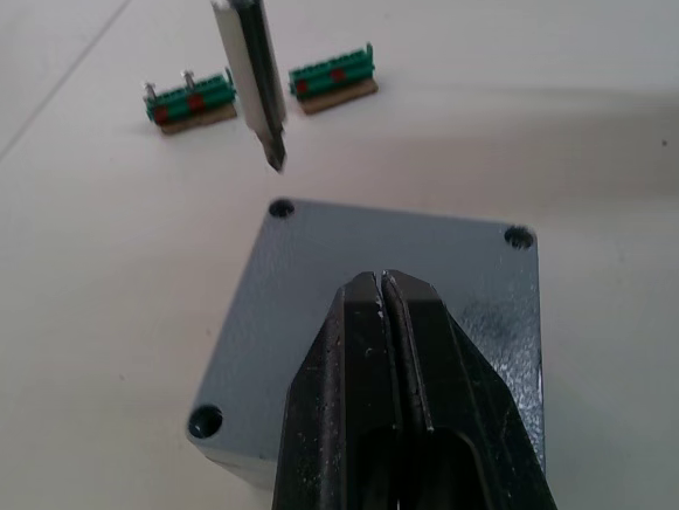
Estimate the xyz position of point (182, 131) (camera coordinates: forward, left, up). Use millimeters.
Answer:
(254, 87, 69)

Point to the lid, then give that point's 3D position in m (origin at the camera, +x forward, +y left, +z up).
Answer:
(451,288), at (0.118, -0.028, -0.008)

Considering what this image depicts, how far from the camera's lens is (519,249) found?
12.2cm

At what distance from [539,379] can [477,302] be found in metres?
0.023

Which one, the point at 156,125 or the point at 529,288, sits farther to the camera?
the point at 156,125

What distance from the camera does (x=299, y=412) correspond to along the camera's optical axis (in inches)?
2.45

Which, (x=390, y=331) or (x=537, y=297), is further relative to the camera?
(x=537, y=297)

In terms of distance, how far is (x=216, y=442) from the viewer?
0.102 m

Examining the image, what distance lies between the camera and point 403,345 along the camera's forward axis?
0.069 metres

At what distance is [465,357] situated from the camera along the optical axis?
67mm

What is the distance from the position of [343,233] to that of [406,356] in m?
0.070

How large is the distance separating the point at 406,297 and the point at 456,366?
0.73 inches

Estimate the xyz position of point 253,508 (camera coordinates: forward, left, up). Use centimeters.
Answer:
(14.4, 2.7, -7.9)

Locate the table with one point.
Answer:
(615, 111)

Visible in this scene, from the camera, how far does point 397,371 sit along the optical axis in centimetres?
6.7

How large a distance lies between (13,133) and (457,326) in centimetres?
30.0

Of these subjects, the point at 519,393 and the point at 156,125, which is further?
the point at 156,125

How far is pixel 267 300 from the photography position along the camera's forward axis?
12.1 cm

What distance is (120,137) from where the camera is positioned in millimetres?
256
